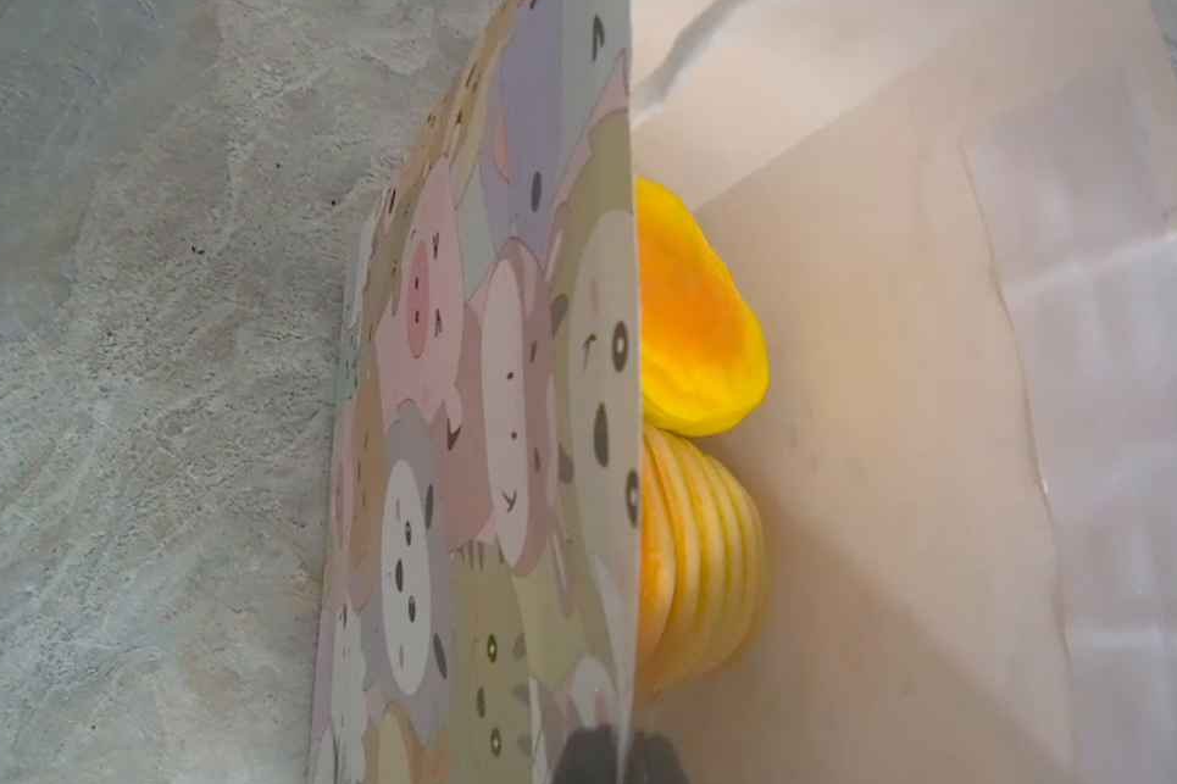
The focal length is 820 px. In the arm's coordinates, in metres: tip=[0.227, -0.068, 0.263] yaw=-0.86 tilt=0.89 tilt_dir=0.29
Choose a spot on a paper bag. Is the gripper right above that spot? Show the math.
Paper bag: pixel (965, 717)
Going straight down, the gripper lands at: (499, 719)
Gap right in the image ≈ 0.149 m
Gap up in the image ≈ -0.014 m
Image right, in the arm's axes = (cos(yaw), sin(yaw)) = (cos(-0.86), sin(-0.86)) = (0.652, -0.758)
Image up, in the arm's axes = (-sin(yaw), cos(yaw)) = (0.758, 0.652)
Move = gap right * image right + gap up * image up = 0.149 * (0.652, -0.758) + (-0.014) * (0.758, 0.652) = (0.087, -0.122) m
Target = tip + move = (0.227, -0.068) + (0.087, -0.122) = (0.314, -0.190) m
Distance to move = sqrt(0.087^2 + (-0.122)^2) = 0.150 m
Lined up (within 0.02 m)? 0.150 >= 0.02, so no
